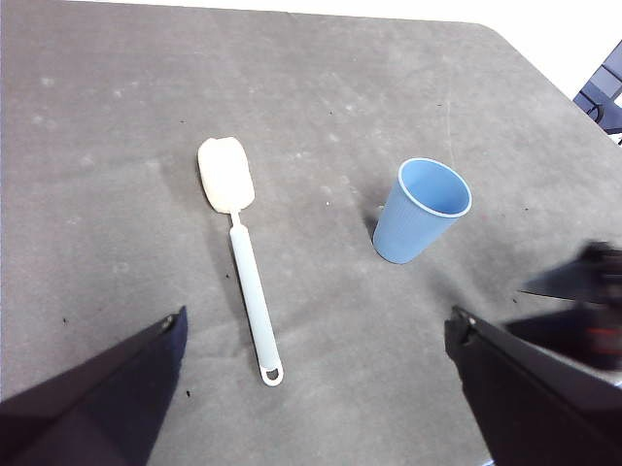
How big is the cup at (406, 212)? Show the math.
True size ≈ 12.4 cm
Endpoints: (372, 242), (454, 171)
Size in pixels = √((454 - 372)² + (242 - 171)²) = 108 px
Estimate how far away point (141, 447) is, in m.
0.104
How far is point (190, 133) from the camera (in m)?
0.565
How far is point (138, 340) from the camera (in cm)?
10.7
